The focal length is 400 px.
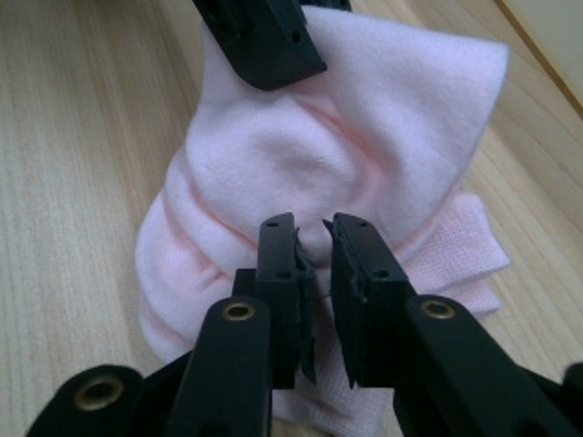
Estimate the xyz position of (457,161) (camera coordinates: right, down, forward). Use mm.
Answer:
(36, -12, 88)

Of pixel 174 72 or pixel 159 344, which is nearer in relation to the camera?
pixel 159 344

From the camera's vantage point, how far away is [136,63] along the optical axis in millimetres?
140

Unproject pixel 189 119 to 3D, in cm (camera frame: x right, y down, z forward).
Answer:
(-3.5, -3.3, 13.3)

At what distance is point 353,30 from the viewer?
8.9 centimetres

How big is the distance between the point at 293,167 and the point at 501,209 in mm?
84

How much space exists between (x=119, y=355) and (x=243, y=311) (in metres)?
0.058

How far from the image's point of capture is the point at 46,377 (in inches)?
3.79

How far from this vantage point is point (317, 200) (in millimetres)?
99

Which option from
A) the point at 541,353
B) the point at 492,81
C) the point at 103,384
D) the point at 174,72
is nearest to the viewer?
the point at 103,384

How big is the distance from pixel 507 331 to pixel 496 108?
0.087 m

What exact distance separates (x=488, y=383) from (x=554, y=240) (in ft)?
0.366

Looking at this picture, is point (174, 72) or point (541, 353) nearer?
point (541, 353)

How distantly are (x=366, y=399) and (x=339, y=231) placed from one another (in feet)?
0.130

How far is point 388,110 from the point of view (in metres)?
0.090

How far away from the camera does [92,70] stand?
13.6cm

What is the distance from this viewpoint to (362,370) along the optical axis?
67 millimetres

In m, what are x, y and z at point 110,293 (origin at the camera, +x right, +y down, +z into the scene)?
(-0.050, 0.021, 0.107)

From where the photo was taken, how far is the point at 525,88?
0.165 meters

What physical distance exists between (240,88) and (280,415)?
0.079m

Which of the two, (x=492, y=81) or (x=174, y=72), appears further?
(x=174, y=72)

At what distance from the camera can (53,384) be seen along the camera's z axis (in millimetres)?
96

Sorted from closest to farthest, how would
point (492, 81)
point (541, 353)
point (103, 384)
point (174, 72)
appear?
1. point (103, 384)
2. point (492, 81)
3. point (541, 353)
4. point (174, 72)
